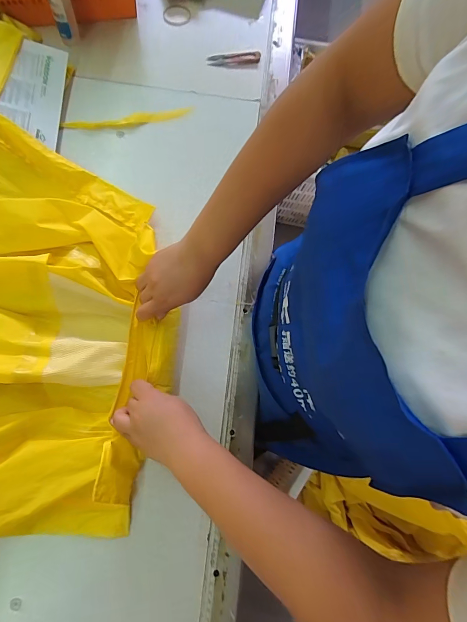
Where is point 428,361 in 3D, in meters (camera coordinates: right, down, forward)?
(0.100, 0.027, 0.196)

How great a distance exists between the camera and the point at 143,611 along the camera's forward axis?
41.1 centimetres

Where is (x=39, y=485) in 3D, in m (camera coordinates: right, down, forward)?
(-0.251, 0.224, 0.377)

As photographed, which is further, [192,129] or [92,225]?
[192,129]

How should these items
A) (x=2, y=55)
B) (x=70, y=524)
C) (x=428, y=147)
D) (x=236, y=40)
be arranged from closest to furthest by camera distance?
1. (x=428, y=147)
2. (x=70, y=524)
3. (x=2, y=55)
4. (x=236, y=40)

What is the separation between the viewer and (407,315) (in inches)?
8.01

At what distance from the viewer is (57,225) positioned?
0.47 meters

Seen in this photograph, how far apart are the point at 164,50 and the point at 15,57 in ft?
0.93

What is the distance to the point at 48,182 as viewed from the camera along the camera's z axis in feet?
1.68

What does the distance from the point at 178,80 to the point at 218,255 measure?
45.1 centimetres

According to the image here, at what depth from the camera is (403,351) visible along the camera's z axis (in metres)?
0.20

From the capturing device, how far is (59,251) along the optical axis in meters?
0.47

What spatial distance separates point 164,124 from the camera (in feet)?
1.98

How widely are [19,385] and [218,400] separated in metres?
0.28

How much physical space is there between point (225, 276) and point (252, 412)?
220 millimetres

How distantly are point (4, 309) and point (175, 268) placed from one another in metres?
0.28

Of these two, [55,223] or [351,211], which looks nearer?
[351,211]

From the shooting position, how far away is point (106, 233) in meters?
0.48

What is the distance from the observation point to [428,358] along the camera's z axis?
7.71 inches

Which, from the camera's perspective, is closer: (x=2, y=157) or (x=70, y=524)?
(x=70, y=524)

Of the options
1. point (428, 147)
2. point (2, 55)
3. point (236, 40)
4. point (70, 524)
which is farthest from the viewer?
point (236, 40)

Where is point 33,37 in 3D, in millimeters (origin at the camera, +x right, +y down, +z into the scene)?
(-386, -520, 574)

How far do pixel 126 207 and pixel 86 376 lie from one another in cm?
29.2
